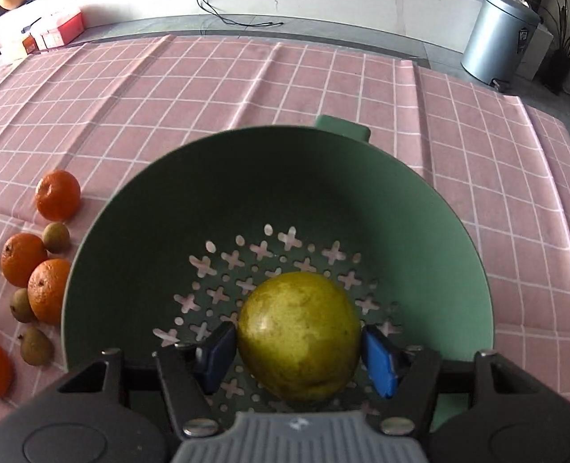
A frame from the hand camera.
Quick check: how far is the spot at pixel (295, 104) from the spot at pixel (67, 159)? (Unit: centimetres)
23.8 centimetres.
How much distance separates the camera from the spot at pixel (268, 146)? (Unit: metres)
0.185 metres.
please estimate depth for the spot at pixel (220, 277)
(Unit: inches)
8.6 inches.
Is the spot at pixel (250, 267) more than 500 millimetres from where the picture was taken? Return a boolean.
False
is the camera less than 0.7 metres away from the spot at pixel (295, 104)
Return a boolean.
True
